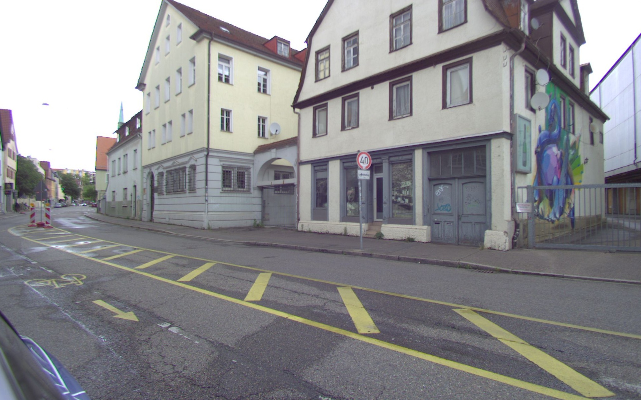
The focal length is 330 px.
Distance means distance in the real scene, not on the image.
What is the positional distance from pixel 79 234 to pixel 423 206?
17057 millimetres

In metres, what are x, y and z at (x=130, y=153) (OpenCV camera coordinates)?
(-17.16, -4.08, 30.82)

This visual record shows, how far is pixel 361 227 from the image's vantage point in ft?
47.6

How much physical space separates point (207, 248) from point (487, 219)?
9.59 meters

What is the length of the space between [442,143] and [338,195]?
541cm

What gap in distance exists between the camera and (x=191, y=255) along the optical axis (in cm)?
973

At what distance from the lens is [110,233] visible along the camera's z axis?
17766mm

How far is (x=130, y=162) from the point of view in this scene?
101 ft

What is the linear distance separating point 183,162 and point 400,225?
1461 cm

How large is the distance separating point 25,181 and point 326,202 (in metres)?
73.7

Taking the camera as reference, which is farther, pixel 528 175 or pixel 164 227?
pixel 164 227

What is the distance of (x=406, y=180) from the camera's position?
1325 cm

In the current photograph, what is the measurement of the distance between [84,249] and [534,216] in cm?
1482

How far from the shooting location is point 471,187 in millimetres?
11447

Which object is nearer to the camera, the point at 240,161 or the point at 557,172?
the point at 557,172

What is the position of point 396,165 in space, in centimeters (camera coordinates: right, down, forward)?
(330, -132, 1363)

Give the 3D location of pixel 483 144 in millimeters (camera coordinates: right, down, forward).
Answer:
(5586, -1745, 11047)

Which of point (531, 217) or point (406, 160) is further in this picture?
point (406, 160)

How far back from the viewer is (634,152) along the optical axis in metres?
31.5

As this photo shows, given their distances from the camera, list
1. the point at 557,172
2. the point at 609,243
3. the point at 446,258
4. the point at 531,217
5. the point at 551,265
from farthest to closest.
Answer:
the point at 557,172, the point at 609,243, the point at 531,217, the point at 446,258, the point at 551,265

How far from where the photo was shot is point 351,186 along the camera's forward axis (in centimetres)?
1536

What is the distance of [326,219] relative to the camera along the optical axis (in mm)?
16195

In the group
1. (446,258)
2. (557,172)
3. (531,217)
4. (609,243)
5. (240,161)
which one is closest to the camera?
(446,258)
